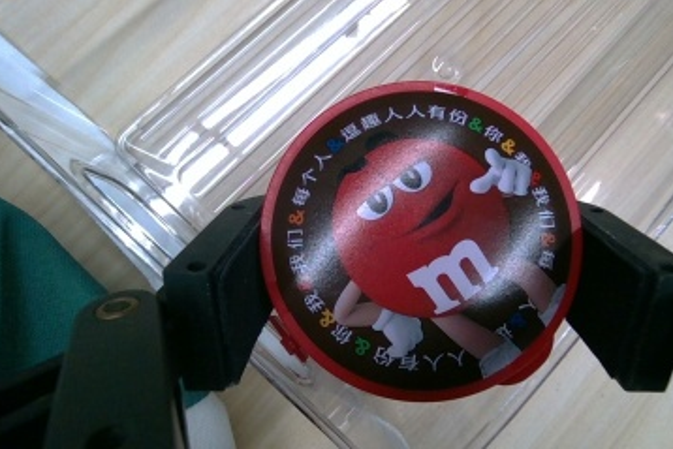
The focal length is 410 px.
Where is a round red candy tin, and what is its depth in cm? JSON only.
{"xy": [422, 237], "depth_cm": 7.0}
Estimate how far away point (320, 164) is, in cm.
7.2
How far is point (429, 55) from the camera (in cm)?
19.1
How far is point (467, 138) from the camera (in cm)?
7.2
